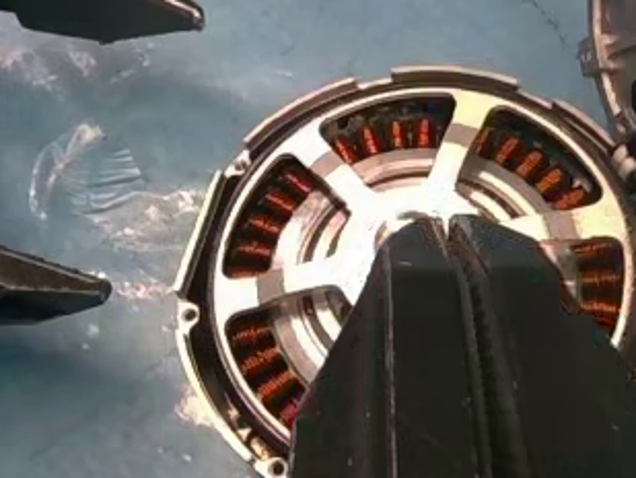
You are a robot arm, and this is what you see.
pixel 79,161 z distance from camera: 219 mm
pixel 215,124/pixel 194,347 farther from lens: Pixel 215,124
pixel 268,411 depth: 153 mm
